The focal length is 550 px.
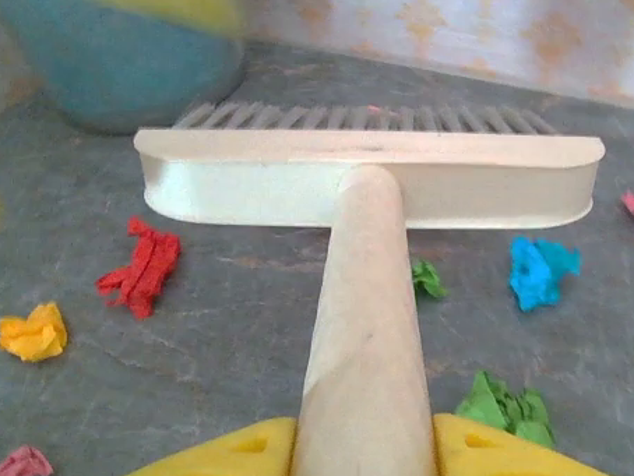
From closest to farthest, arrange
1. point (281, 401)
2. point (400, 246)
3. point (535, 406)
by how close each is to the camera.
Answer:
point (400, 246)
point (535, 406)
point (281, 401)

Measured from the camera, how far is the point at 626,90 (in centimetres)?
52.7

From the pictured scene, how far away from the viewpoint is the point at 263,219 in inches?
7.02

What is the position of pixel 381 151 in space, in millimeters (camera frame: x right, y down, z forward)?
(20, -27, 168)

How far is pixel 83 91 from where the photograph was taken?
1.763ft

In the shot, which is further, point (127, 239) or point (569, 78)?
point (569, 78)

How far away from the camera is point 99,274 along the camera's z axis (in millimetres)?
441

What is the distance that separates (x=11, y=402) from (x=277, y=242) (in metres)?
0.208

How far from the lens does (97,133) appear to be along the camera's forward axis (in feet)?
1.898

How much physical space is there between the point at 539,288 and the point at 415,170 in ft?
0.717

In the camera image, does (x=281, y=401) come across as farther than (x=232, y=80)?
No

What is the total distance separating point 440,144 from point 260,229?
11.63 inches

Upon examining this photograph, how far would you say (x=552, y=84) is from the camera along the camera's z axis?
0.542 m

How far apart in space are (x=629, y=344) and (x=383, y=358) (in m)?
0.312

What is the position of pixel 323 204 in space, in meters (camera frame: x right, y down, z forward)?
(0.002, -0.011, 0.173)

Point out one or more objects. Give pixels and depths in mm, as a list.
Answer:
- cream brush (369, 180): 157 mm
- orange wad (34, 331): 394 mm
- green wad (509, 404): 296 mm

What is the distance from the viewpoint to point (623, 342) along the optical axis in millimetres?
335

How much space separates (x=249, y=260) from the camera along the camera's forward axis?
16.93 inches
